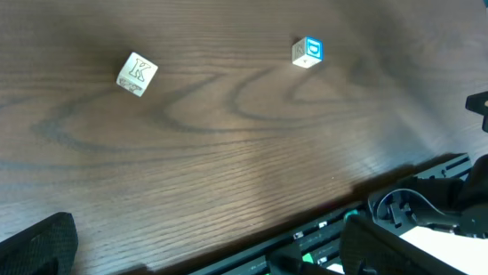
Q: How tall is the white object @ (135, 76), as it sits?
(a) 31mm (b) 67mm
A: (a)
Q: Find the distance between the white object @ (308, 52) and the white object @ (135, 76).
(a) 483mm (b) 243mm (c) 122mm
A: (b)
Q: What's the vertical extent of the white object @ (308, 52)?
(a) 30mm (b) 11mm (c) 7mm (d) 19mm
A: (a)
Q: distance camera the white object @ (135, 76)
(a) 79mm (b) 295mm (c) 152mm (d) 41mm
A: (b)
